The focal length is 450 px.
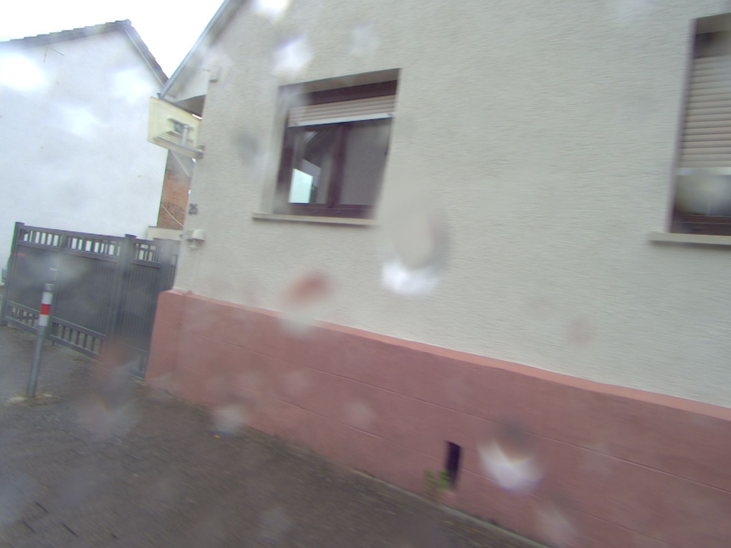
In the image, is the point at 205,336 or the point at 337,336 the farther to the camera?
the point at 205,336

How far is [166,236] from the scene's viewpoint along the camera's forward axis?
53.2 feet

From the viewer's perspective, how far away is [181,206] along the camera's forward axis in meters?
20.1

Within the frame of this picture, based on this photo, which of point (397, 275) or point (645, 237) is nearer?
point (645, 237)

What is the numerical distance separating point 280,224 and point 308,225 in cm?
38

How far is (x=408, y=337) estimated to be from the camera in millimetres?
3585

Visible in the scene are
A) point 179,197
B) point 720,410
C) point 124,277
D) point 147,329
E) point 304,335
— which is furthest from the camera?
point 179,197

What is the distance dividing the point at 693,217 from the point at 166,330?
197 inches

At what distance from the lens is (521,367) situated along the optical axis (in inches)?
121

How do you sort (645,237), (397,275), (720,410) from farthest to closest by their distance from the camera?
(397,275) > (645,237) > (720,410)

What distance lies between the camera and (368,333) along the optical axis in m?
3.77

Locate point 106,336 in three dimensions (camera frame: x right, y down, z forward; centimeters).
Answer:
(-342, 79, 600)

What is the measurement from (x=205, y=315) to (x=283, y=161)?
1794mm

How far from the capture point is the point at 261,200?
15.5ft

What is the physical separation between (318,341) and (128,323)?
3104 mm

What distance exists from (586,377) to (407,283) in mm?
1472

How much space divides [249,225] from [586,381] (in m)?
3.44

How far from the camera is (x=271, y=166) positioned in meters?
4.80

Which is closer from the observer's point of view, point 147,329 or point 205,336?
point 205,336

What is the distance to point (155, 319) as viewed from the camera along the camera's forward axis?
526 centimetres

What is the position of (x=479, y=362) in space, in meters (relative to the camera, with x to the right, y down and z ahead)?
(0.83, 0.62, 3.24)

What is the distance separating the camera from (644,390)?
2.69 metres

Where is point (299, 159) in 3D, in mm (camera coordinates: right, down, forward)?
(-736, -1229, 5074)
